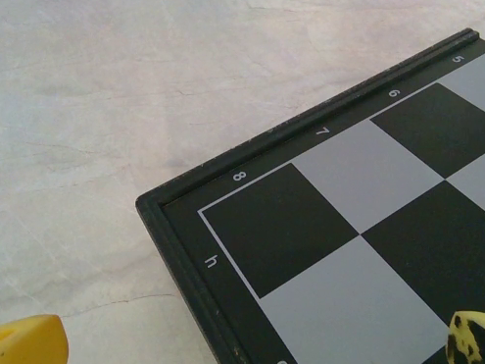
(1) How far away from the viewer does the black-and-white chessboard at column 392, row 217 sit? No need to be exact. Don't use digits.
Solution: one hundred thirty-one millimetres
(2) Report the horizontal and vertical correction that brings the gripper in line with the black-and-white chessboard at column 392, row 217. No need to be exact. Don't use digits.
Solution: forty-seven millimetres to the right, six millimetres up
